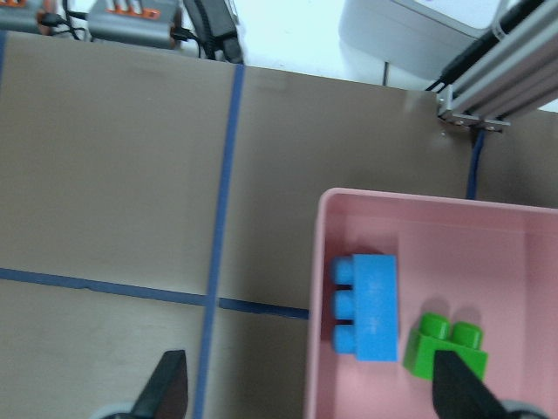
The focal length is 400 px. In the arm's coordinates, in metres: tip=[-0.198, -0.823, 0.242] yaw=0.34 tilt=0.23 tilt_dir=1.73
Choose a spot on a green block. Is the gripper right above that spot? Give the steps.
Green block: at (432, 336)
Going straight down, the gripper lands at: (286, 298)
Gap right in the image ≈ 0.130 m
Gap up in the image ≈ -0.033 m
Image right, in the arm's axes = (cos(yaw), sin(yaw)) = (cos(0.34), sin(0.34)) = (0.943, 0.333)
Image up, in the arm's axes = (-sin(yaw), cos(yaw)) = (-0.333, 0.943)
Move = gap right × image right + gap up × image up = 0.130 × (0.943, 0.333) + (-0.033) × (-0.333, 0.943) = (0.134, 0.012) m
Goal = tip + move = (-0.198, -0.823) + (0.134, 0.012) = (-0.064, -0.811) m
Length of the move = √(0.134² + 0.012²) = 0.135 m
Lined up (within 0.02 m)? 0.135 ≥ 0.02, so no
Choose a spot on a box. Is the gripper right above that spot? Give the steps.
Box: at (477, 262)
Going straight down, the gripper lands at: (286, 298)
Gap right in the image ≈ 0.191 m
Gap up in the image ≈ 0.032 m
Image right, in the arm's axes = (cos(yaw), sin(yaw)) = (cos(0.34), sin(0.34)) = (0.943, 0.333)
Image up, in the arm's axes = (-sin(yaw), cos(yaw)) = (-0.333, 0.943)
Move = gap right × image right + gap up × image up = 0.191 × (0.943, 0.333) + 0.032 × (-0.333, 0.943) = (0.169, 0.094) m
Goal = tip + move = (-0.198, -0.823) + (0.169, 0.094) = (-0.029, -0.729) m
Length of the move = √(0.169² + 0.094²) = 0.193 m
Lined up (within 0.02 m)? 0.193 ≥ 0.02, so no
